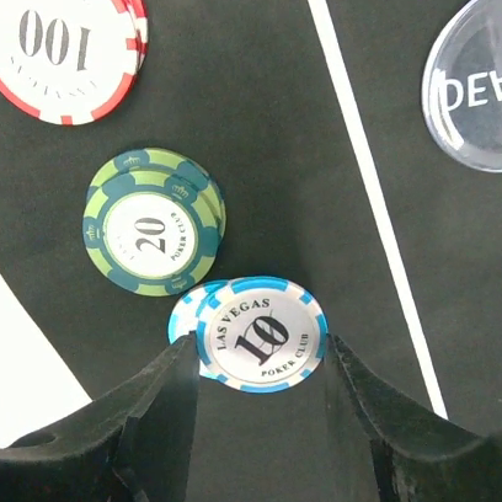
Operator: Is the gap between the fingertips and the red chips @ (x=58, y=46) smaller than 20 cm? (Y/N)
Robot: Y
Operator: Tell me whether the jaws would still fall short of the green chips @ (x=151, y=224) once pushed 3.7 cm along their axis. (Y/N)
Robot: N
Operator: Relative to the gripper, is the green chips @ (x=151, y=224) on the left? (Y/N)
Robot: Y
